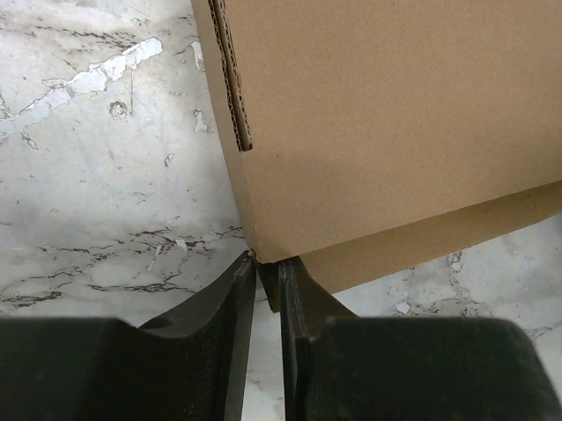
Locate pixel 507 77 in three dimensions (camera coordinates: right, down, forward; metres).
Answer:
(0.092, -0.054, 0.139)

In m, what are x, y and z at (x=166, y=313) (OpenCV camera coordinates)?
(-0.027, 0.024, 0.081)

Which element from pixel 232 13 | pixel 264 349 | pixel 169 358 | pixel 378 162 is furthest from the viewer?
pixel 264 349

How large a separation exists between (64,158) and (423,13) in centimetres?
14.1

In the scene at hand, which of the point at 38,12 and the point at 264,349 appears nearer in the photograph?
the point at 38,12

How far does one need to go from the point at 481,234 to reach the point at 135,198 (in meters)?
0.167

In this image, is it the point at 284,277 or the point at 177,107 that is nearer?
the point at 284,277

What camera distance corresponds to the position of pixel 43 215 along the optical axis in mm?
129

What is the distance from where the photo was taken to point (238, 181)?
130 millimetres

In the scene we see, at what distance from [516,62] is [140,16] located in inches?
5.82

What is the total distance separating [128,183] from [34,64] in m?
0.050

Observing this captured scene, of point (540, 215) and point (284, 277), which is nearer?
point (284, 277)

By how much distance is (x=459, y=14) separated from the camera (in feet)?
0.418

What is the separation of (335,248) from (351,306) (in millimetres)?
37

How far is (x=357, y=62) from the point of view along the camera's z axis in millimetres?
121

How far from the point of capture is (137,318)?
0.146 metres

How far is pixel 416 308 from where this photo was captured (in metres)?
0.186

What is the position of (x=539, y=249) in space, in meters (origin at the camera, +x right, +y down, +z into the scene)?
(0.155, 0.024, 0.203)

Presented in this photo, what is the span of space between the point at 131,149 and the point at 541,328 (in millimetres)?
260

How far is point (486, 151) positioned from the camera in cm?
14.2

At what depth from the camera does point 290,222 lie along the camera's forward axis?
0.415 feet

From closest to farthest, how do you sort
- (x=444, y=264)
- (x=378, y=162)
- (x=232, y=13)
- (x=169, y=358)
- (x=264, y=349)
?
(x=169, y=358), (x=232, y=13), (x=378, y=162), (x=264, y=349), (x=444, y=264)

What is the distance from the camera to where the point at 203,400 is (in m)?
0.063
